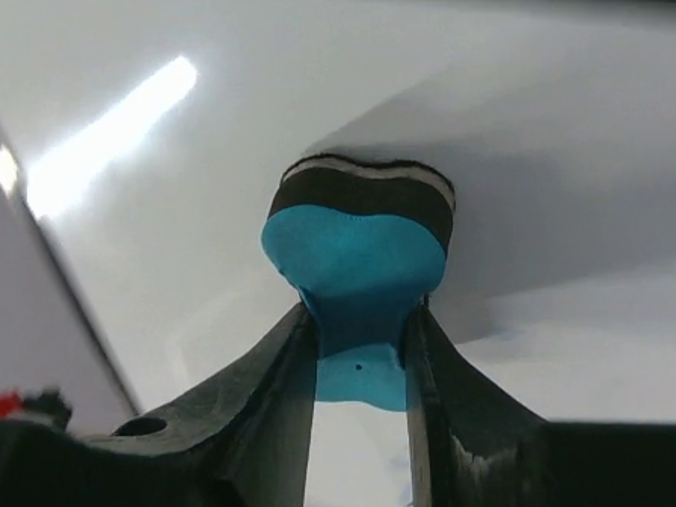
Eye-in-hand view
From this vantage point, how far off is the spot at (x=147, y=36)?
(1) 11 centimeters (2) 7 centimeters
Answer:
(1)
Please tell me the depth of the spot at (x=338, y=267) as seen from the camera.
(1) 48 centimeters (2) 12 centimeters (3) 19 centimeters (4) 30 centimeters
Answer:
(2)
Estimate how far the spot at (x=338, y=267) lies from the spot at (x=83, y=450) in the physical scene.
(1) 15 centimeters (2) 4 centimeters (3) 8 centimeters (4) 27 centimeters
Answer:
(3)
